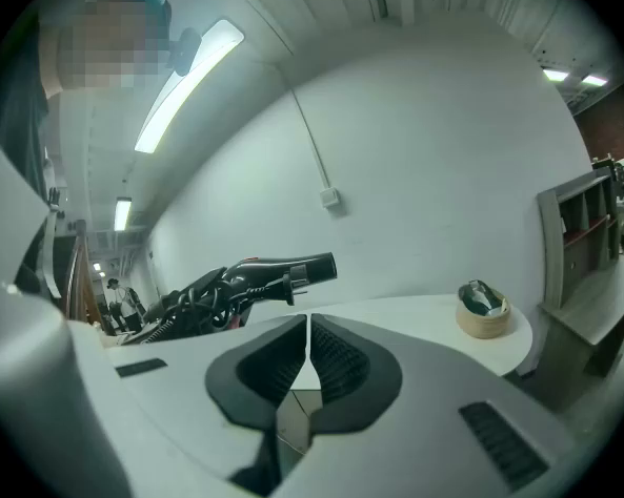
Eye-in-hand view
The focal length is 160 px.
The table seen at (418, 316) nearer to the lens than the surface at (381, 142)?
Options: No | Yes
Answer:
Yes
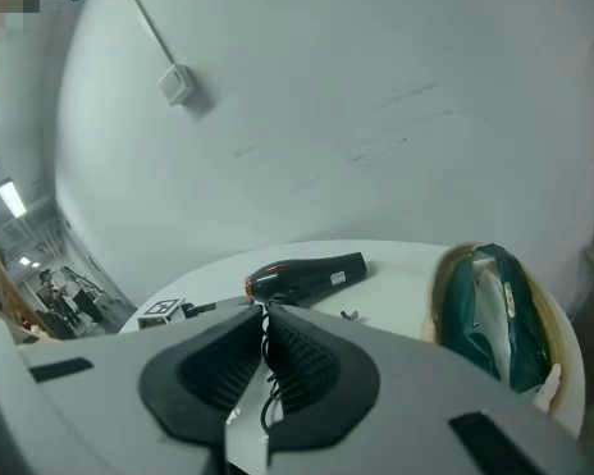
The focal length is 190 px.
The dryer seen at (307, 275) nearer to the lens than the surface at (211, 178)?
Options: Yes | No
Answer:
Yes
